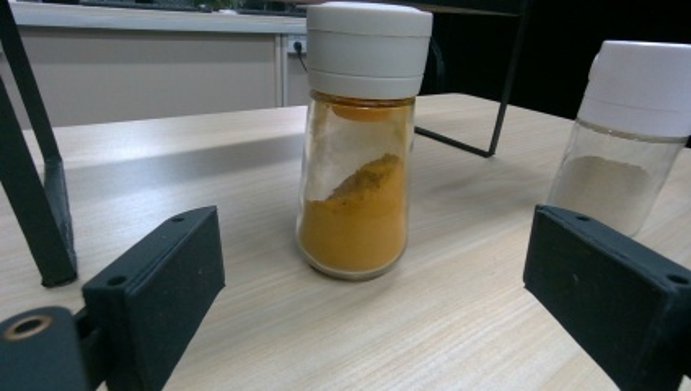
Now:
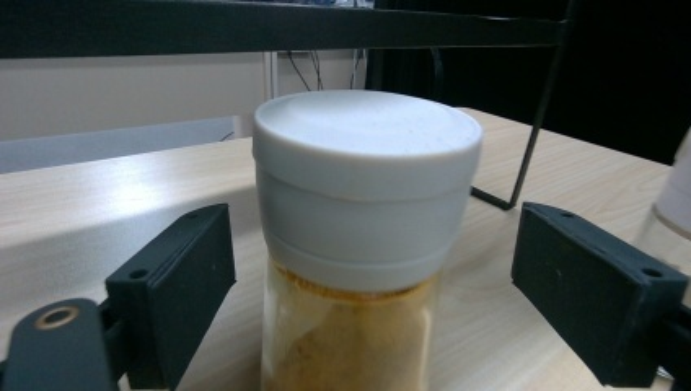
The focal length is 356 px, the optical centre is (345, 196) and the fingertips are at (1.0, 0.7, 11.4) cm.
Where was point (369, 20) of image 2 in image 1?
out of view
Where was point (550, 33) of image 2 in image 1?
[514, 3]
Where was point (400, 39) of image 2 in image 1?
out of view
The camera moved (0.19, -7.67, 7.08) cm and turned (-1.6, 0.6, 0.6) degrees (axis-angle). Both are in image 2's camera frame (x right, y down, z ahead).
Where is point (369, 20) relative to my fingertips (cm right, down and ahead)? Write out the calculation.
Match in image 1: out of view, so can't triangulate
Estimated depth ≈ 16.5 cm
Right of the camera = (x - centre x) × depth / focal length = (369 - 345) × 16.5 / 356 = 1.1 cm
Down from the camera = (y - centre y) × depth / focal length = (20 - 196) × 16.5 / 356 = -8.2 cm
Offset = (right, down, depth) - fingertips = (1.1, -8.2, 16.5) - (1.0, 0.7, 11.4) = (0.1, -8.9, 5.1) cm
Between the fingers? no
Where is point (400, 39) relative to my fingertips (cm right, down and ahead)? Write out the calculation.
Match in image 1: out of view, so can't triangulate
Estimated depth ≈ 18.3 cm
Right of the camera = (x - centre x) × depth / focal length = (400 - 345) × 18.3 / 356 = 2.8 cm
Down from the camera = (y - centre y) × depth / focal length = (39 - 196) × 18.3 / 356 = -8.1 cm
Offset = (right, down, depth) - fingertips = (2.8, -8.1, 18.3) - (1.0, 0.7, 11.4) = (1.8, -8.8, 6.9) cm
Between the fingers? no
